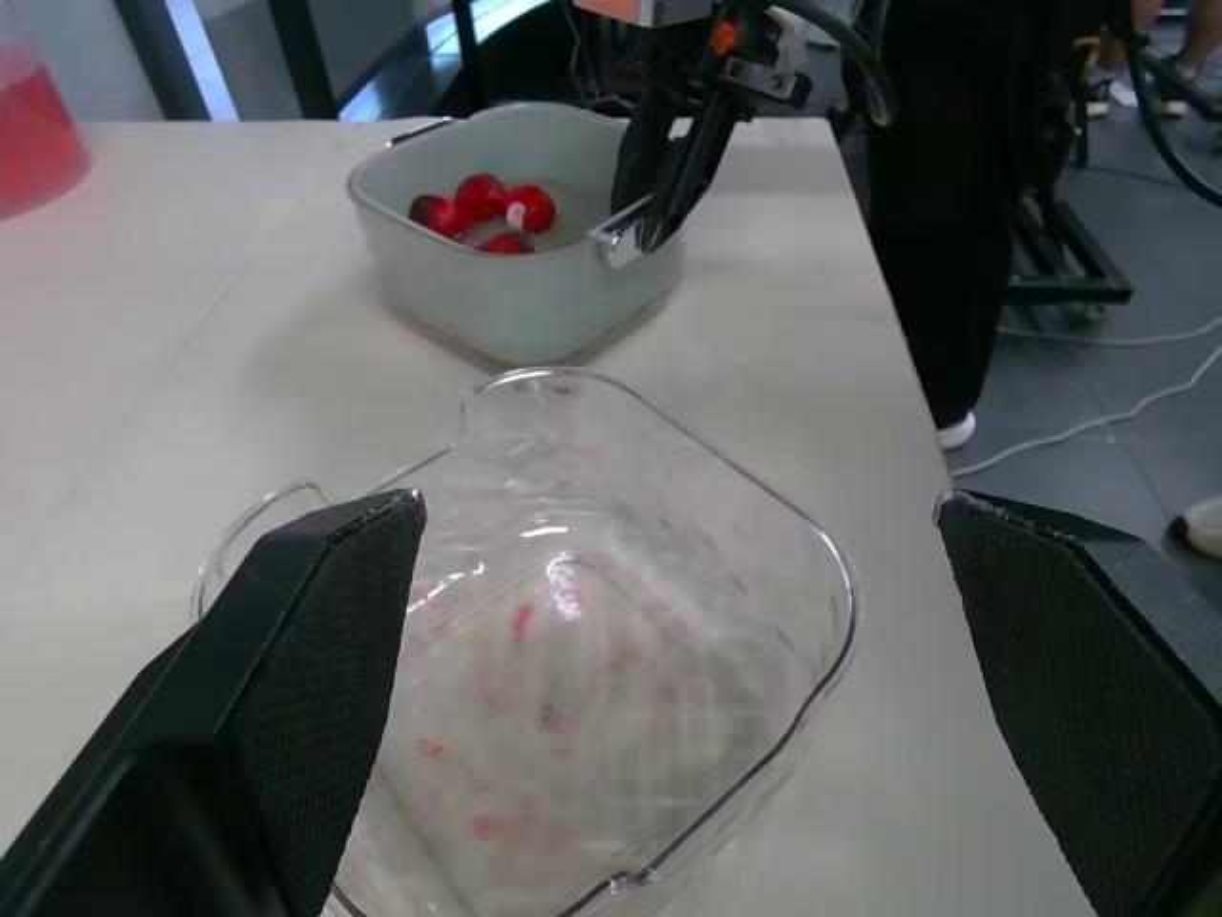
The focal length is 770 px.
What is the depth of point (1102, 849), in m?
0.068
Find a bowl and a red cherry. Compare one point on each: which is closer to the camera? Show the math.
Bowl: pixel (631, 631), depth ≈ 27.9 cm
Red cherry: pixel (527, 205), depth ≈ 42.9 cm
Comparison: 27.9 < 42.9
Closer to the camera: bowl
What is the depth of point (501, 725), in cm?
25.5
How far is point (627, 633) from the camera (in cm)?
27.9
